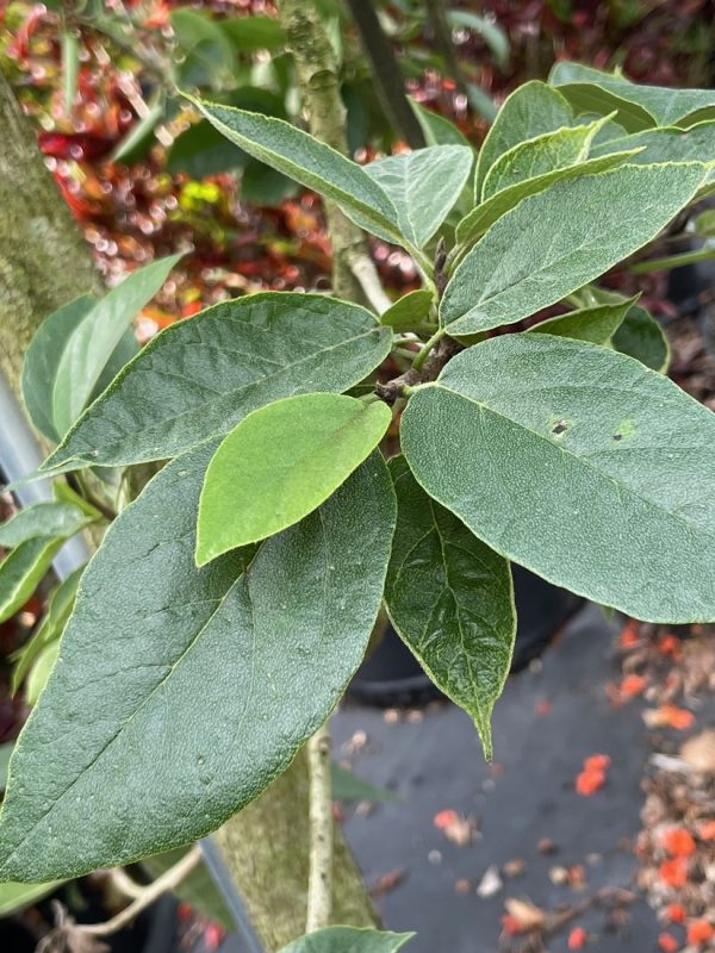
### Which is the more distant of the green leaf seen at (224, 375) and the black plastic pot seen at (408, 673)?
the black plastic pot

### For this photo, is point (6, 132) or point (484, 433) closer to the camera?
point (484, 433)

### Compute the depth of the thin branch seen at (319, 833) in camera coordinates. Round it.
about 48 centimetres

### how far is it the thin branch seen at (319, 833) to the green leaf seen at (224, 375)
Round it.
about 20 centimetres

